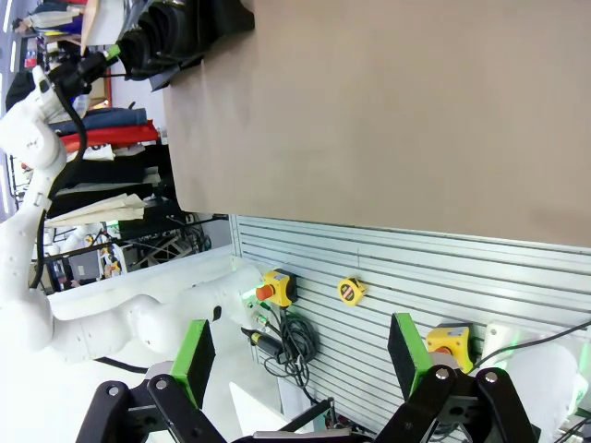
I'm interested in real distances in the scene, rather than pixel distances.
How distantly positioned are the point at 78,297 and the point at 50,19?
399.1 cm

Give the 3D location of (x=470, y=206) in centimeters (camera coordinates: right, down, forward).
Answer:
(20.9, -2.8, 36.7)

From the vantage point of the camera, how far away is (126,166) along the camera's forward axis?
1683 millimetres

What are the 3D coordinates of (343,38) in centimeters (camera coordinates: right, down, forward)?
(7.1, -28.2, 43.9)

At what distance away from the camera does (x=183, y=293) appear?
2.869 feet

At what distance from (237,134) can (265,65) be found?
170 millimetres

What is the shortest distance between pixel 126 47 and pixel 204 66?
0.205 metres

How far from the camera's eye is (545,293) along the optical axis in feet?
1.357

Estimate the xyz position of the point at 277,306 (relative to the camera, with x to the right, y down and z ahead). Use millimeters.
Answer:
(-51, 213, 909)

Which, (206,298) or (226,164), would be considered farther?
(206,298)

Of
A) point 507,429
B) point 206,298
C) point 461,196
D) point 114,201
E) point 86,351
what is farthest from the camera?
point 114,201

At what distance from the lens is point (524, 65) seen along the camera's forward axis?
27.1 cm

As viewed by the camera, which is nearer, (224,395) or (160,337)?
(160,337)

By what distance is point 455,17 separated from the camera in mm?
310

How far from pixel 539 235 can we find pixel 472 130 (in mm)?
143

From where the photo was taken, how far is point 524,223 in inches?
12.53

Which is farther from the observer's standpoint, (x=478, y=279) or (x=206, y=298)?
(x=206, y=298)

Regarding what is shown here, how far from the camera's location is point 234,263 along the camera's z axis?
1.082 metres

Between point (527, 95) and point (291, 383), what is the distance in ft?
3.273

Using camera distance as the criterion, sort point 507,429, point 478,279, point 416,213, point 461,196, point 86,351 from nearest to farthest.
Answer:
point 507,429, point 461,196, point 416,213, point 478,279, point 86,351

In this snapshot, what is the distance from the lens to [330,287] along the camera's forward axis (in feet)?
2.608

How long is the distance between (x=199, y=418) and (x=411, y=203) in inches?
15.68

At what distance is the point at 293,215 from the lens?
619 millimetres
